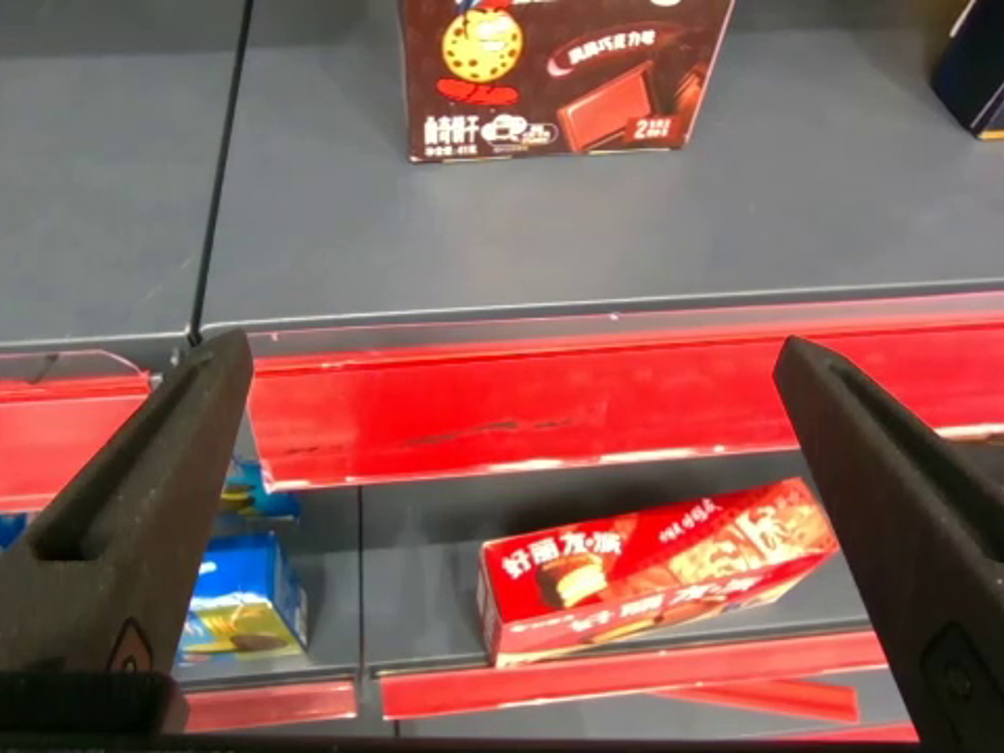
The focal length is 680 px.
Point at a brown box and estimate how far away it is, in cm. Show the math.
Pixel: (567, 76)
Edges: (404, 81), (710, 81)
Size in pixels = 710 − 404 = 306 px
Actual size ≈ 8.9 cm
Distance = focal length × actual size ÷ size in pixels = 680 × 8.9 ÷ 306 = 19.8 cm
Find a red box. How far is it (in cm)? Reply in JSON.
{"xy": [662, 565], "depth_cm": 44.8}
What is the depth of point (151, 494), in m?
0.084
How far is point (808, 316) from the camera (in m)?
0.187
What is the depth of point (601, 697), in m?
0.532
